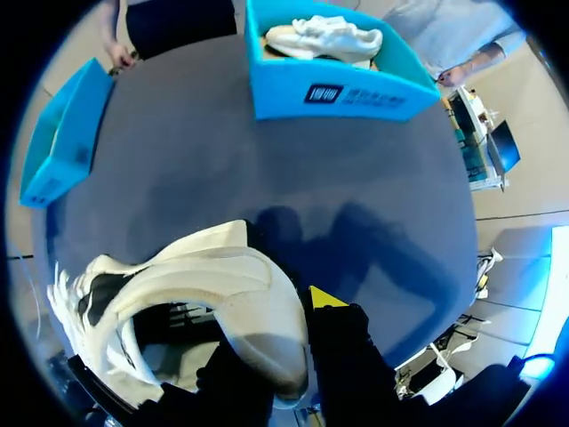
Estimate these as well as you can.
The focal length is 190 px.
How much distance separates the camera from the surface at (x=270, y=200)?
294 mm
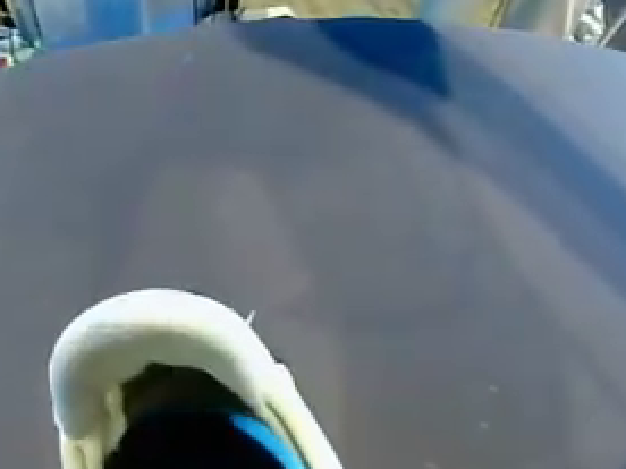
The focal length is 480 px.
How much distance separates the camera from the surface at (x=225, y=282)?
220 mm
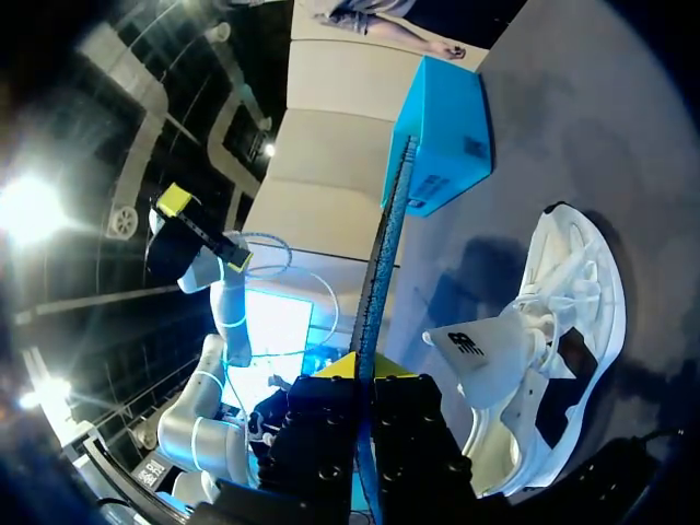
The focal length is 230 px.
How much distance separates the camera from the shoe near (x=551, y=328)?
115 mm
